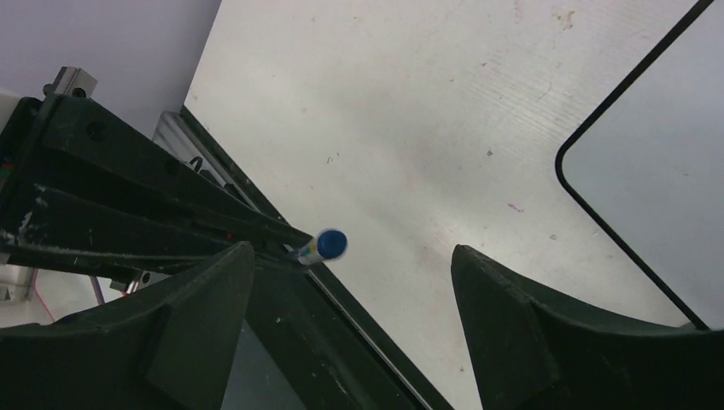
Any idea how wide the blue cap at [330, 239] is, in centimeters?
That'd be about 1.0 cm.
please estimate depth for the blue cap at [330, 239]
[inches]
It's 4.9 in away.
